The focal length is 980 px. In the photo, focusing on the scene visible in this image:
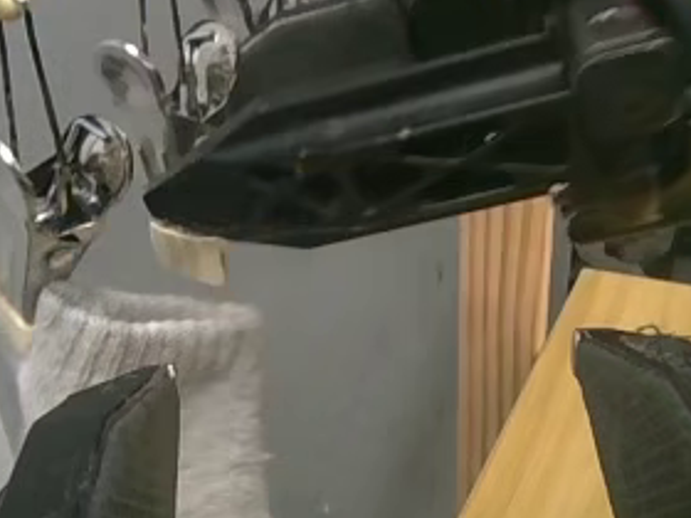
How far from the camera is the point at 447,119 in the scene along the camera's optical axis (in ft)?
0.482

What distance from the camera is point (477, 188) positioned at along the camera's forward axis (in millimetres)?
154

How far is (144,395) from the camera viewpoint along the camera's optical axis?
89 millimetres

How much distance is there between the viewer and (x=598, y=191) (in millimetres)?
157

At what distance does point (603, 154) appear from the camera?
15.1 cm

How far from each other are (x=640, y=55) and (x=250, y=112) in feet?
0.197

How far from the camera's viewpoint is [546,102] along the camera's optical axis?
0.479 feet

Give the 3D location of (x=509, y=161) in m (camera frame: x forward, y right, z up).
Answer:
(0.151, 0.025, 0.015)

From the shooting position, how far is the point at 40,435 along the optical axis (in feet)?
0.262

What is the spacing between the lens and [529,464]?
443mm

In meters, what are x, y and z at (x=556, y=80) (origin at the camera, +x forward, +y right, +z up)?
(0.147, 0.031, 0.027)

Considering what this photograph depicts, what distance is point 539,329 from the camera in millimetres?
521

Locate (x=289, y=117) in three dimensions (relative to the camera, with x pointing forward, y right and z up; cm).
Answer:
(15.3, -0.9, 2.2)
